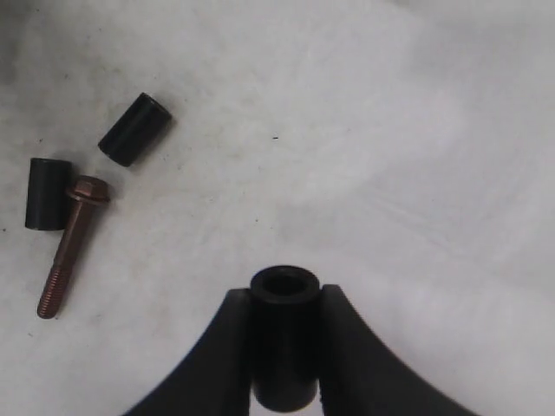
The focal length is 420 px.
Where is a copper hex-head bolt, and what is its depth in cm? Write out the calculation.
Pixel: (89, 191)
Edges: (38, 304), (96, 178)
Span in the image = √((96 - 38)² + (304 - 178)²) = 139 px
Real span ≈ 6.9 cm
Distance = focal length · real span / span in the image = 420 · 6.9 / 139 = 20.8 cm
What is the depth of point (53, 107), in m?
0.20
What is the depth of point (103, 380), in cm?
21.6
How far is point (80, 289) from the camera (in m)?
0.21
